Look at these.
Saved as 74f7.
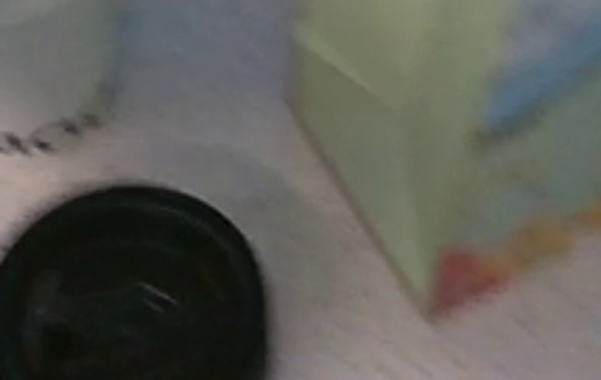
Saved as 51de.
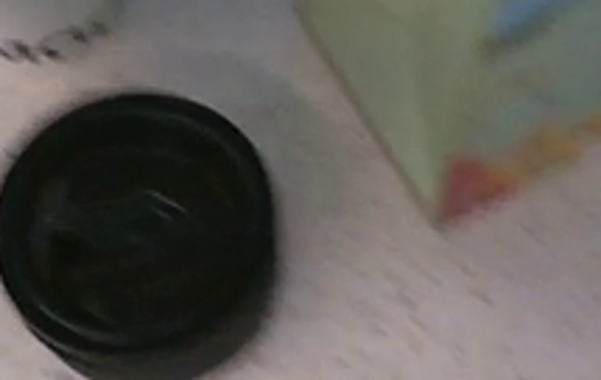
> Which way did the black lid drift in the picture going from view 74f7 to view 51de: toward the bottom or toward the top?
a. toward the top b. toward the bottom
a.
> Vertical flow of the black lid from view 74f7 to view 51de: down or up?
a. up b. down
a.
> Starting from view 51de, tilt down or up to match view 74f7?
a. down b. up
b.
